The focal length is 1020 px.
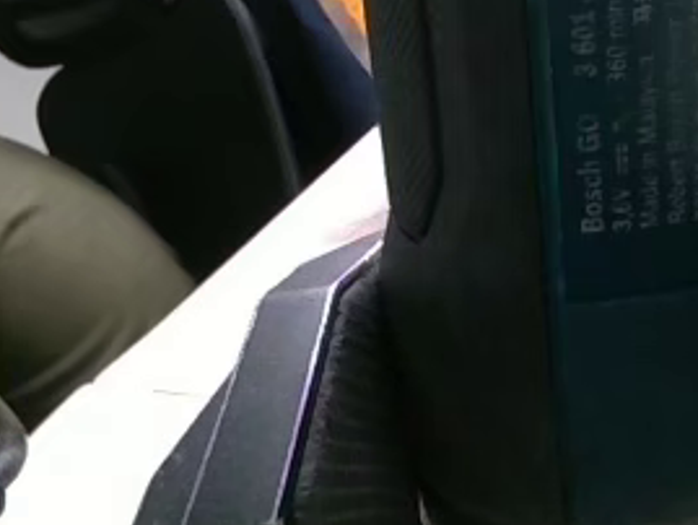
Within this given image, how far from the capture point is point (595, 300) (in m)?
0.070

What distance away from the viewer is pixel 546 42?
0.063 meters

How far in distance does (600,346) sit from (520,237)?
10 millimetres

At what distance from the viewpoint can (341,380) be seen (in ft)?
0.241

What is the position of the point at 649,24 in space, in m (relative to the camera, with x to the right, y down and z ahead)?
(0.019, -0.015, 0.062)

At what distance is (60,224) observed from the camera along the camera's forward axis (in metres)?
0.924

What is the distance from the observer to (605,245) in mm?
68

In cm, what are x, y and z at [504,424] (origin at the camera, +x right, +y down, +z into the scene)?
(1.2, 1.2, 7.7)

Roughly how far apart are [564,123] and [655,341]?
18 millimetres

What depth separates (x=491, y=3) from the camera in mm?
64

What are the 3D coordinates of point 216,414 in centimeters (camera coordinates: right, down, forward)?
(-0.9, 1.0, 7.3)

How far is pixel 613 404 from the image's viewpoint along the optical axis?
7.3 cm

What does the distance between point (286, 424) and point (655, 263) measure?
27 mm

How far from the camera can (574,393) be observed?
0.073 metres

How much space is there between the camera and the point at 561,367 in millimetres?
72
